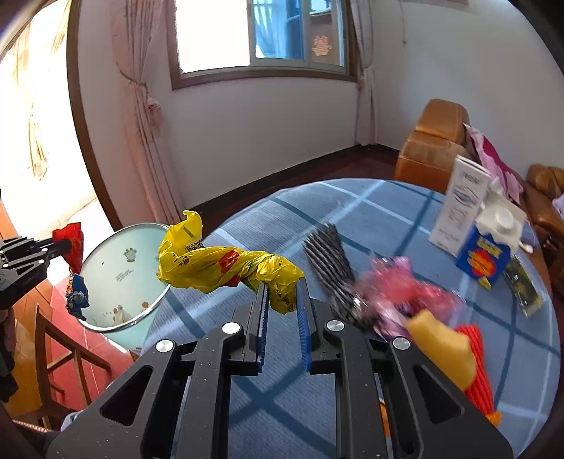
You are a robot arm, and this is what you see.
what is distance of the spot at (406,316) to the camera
14.7 centimetres

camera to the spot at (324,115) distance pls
174.4 centimetres

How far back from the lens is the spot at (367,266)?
24.2 centimetres

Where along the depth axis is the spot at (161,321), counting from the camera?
18.1 centimetres

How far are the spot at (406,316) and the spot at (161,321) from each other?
22.6 centimetres

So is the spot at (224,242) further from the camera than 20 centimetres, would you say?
yes

